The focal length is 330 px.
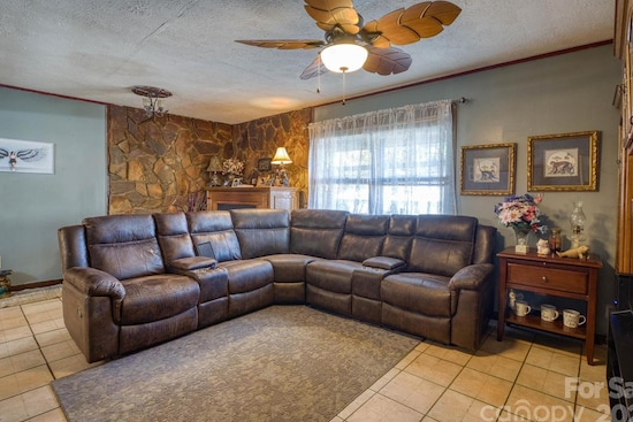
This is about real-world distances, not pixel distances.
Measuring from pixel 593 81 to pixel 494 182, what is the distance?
1135 mm

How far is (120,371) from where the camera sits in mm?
2313

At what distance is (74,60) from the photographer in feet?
10.1

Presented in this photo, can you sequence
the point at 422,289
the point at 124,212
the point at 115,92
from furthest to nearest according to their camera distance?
the point at 124,212 → the point at 115,92 → the point at 422,289

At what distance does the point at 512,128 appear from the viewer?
125 inches

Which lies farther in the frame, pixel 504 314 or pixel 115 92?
pixel 115 92

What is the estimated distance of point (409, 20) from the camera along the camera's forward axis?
5.80ft

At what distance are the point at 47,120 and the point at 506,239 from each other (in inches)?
222

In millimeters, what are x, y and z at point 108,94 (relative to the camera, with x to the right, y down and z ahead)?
(-2733, -1533, 4238)

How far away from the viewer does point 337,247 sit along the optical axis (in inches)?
157

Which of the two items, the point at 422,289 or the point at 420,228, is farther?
the point at 420,228

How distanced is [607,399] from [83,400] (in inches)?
125

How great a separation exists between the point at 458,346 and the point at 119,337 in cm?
261

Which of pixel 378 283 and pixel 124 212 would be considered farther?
pixel 124 212

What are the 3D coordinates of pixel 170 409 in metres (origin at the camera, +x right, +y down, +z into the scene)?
(-0.84, 1.14, 1.92)

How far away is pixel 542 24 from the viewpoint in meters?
2.43

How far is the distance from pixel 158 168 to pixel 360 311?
3.98m

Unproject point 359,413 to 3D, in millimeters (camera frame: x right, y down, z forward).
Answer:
(246, 1151, 1905)

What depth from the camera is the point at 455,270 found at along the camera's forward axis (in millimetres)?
3105

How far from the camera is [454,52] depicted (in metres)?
2.91

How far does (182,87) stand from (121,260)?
219cm

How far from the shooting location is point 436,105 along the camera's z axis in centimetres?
360

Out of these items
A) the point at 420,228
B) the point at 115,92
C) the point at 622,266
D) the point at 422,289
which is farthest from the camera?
the point at 115,92
